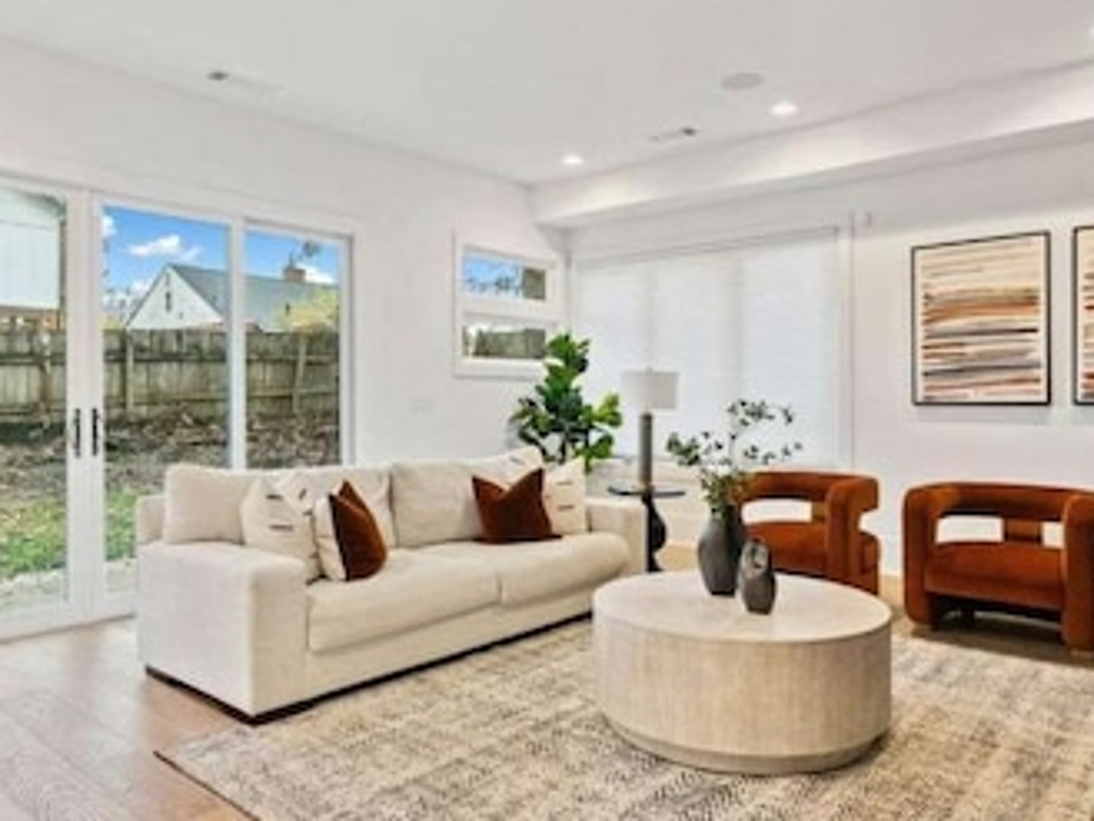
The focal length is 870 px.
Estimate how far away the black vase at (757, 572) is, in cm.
289.6
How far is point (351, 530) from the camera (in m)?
3.490
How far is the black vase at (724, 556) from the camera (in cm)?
311.9
